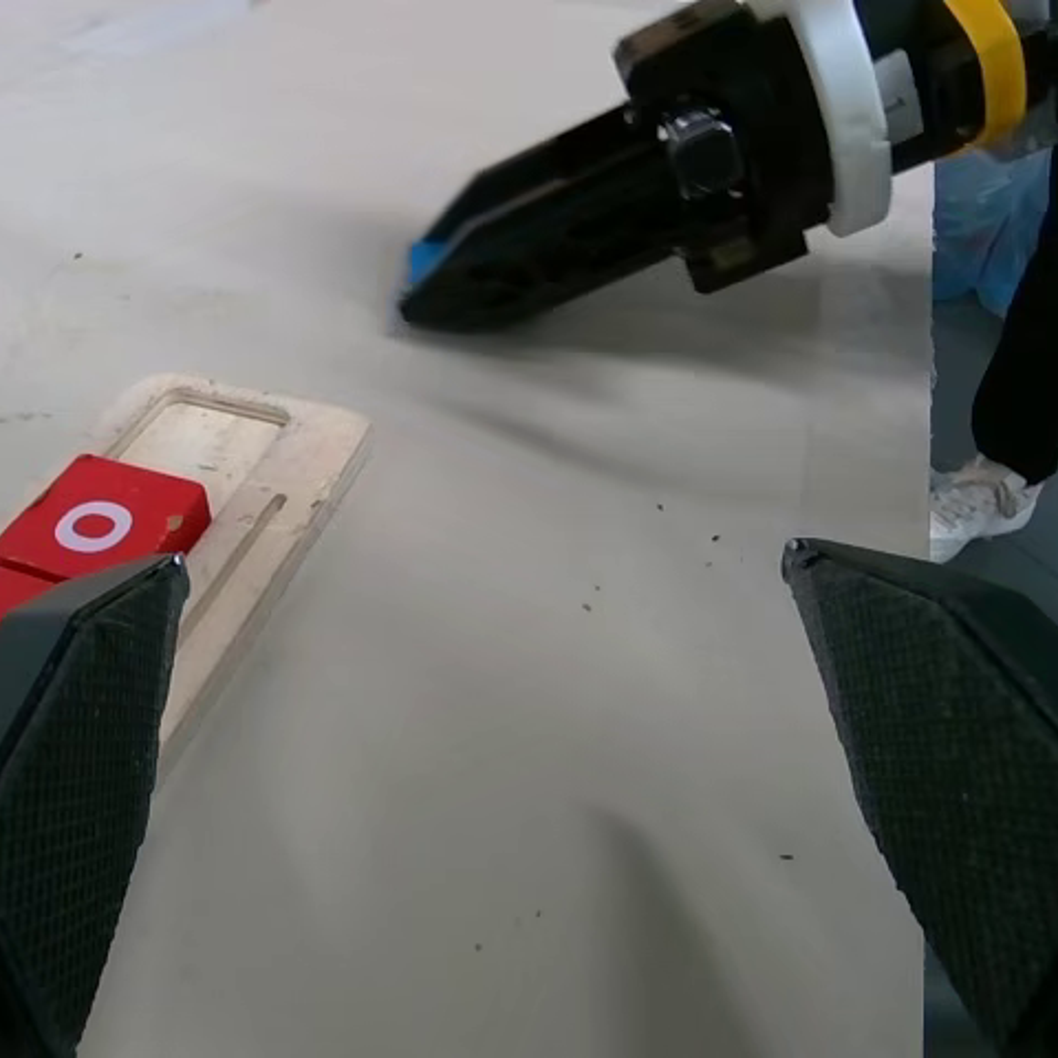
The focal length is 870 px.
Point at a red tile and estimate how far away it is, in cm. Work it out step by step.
Pixel: (111, 512)
Opposite edges: (1, 535), (202, 487)
Apparent span = sqrt((202 - 1)^2 + (535 - 487)^2) = 207 px
Actual span: about 3.8 cm
Depth = focal length * actual span / apparent span = 870 * 3.8 / 207 = 16.0 cm
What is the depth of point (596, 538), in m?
0.18
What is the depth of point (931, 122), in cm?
18.6
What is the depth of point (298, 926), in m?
0.12
